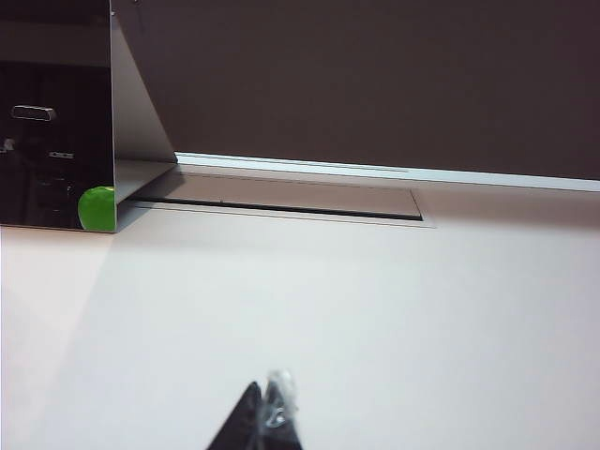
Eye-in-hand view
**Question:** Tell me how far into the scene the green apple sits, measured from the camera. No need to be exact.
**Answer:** Maybe 45 cm.

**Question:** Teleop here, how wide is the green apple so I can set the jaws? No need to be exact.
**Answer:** Just about 4 cm.

